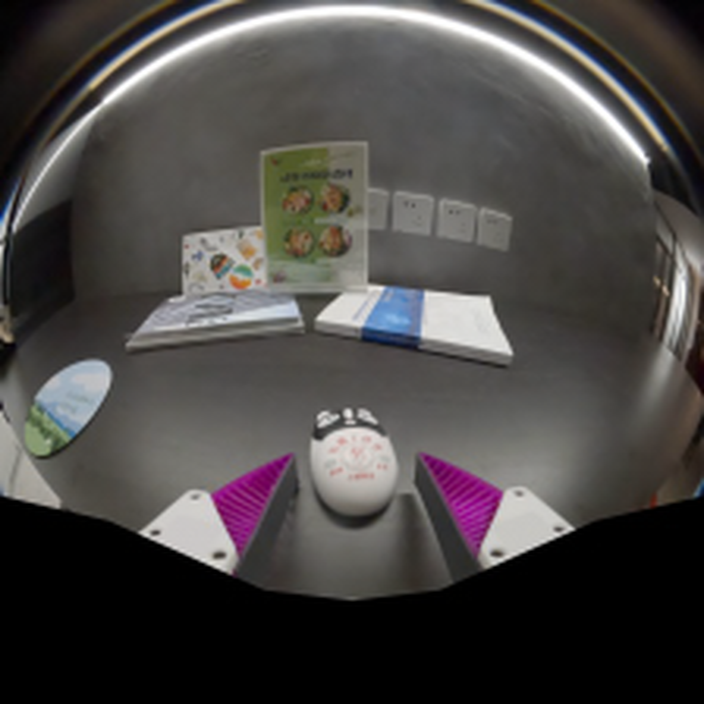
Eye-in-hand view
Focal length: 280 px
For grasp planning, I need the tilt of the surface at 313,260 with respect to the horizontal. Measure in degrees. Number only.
89
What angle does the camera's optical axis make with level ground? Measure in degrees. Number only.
28
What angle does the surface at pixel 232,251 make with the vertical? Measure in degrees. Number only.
16
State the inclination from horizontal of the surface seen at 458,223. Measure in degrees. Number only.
90
